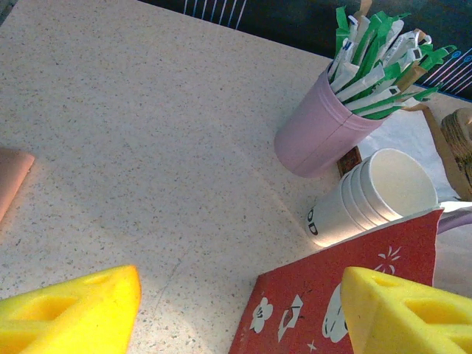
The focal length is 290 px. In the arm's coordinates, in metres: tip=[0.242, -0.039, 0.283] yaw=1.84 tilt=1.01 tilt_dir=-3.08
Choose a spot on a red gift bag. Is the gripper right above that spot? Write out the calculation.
Red gift bag: pixel (324, 299)
Going straight down, the gripper lands at: (162, 318)
Gap right in the picture ≈ 0.087 m
Gap up in the picture ≈ 0.006 m
Picture right, in the arm's axes = (cos(yaw), sin(yaw)) = (cos(1.84), sin(1.84)) = (-0.266, 0.964)
Picture up, in the arm's axes = (-sin(yaw), cos(yaw)) = (-0.964, -0.266)
Move = gap right × picture right + gap up × picture up = 0.087 × (-0.266, 0.964) + 0.006 × (-0.964, -0.266) = (-0.029, 0.082) m
Target = tip + move = (0.242, -0.039) + (-0.029, 0.082) = (0.213, 0.043) m
Length of the move = √((-0.029)² + 0.082²) = 0.087 m
Lined up (within 0.02 m)? 0.087 ≥ 0.02, so no
